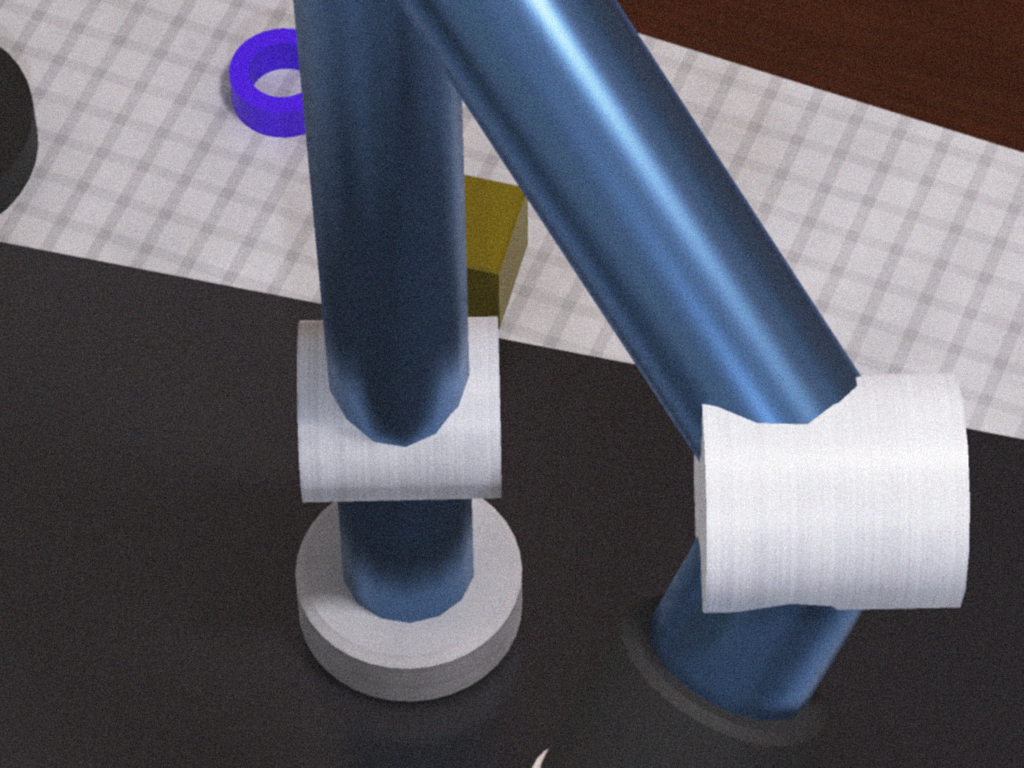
Which would the camera see as farther away: the surface at (456, 497) or the surface at (717, 200)? surface at (456, 497)
Depth reading at the surface at (60, 42), in feet? Roughly is fine. Just the number. 6
Need to know if the surface at (573, 141) is further from the camera than the surface at (469, 557). No
